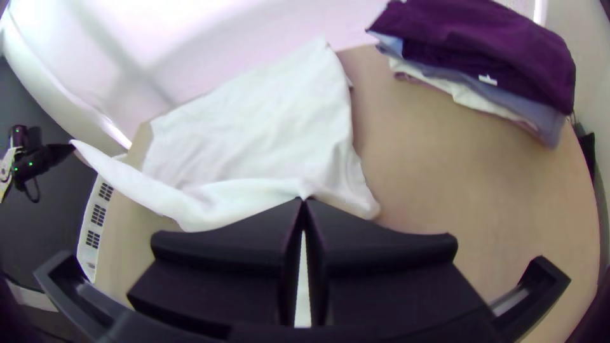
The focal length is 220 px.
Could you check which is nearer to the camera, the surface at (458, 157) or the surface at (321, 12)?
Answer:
surface at (458, 157)
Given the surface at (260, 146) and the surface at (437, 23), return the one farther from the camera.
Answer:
surface at (260, 146)
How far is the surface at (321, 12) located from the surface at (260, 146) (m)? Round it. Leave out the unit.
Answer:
0.34
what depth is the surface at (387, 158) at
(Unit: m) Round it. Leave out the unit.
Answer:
0.27
